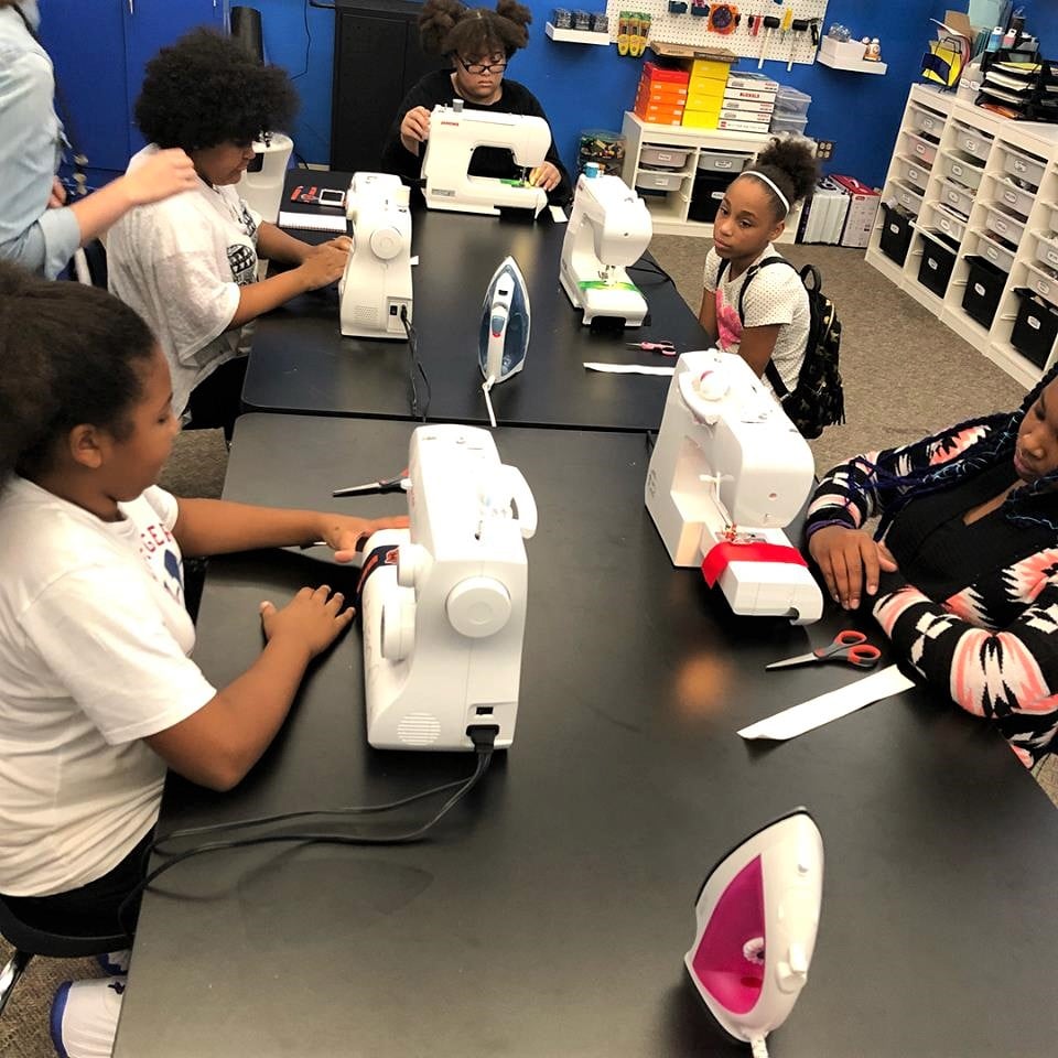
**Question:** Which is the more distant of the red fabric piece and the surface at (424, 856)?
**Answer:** the red fabric piece

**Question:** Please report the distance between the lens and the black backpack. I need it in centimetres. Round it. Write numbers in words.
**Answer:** three hundred six centimetres

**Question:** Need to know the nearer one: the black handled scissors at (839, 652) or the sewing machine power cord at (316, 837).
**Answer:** the sewing machine power cord

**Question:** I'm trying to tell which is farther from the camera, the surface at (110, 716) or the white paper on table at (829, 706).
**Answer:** the white paper on table at (829, 706)

